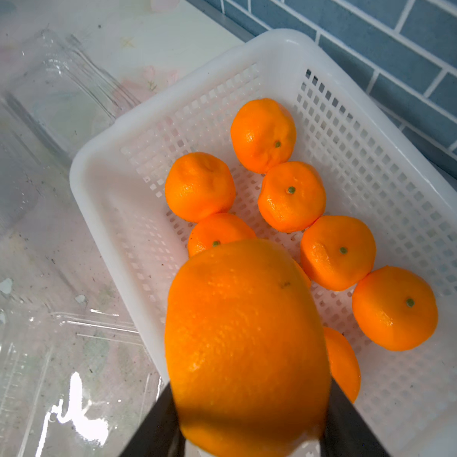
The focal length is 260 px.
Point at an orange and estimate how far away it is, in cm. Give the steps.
Position in the image: (245, 338)
Edge pixels: (167, 364), (323, 337)
Apparent size = √((323 - 167)² + (364 - 337)²) = 158 px
Actual size ≈ 4.9 cm
Depth = focal length · actual size / apparent size = 260 · 4.9 / 158 = 8.1 cm
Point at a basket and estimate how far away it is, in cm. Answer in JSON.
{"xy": [440, 392], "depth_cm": 21.5}
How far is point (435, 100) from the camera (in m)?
0.292
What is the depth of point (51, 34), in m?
0.444
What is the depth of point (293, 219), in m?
0.269
